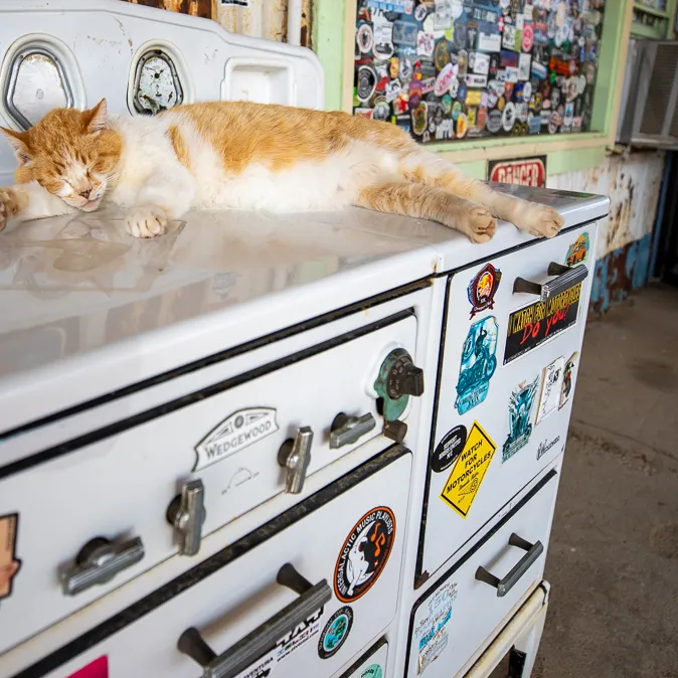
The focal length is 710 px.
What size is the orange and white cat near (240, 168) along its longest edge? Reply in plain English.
It's about 71.6 cm long.

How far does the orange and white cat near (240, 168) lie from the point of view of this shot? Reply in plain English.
Its depth is about 96.1 cm.

